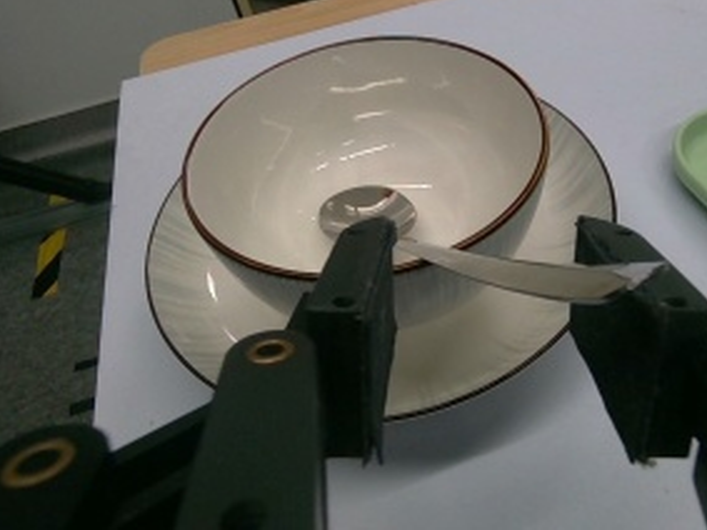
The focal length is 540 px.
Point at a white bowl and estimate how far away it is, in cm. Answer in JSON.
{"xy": [398, 111], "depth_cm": 21.5}
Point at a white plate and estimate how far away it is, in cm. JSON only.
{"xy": [460, 351], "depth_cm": 18.4}
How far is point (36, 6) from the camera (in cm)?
112.2
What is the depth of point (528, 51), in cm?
32.9
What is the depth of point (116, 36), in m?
1.212
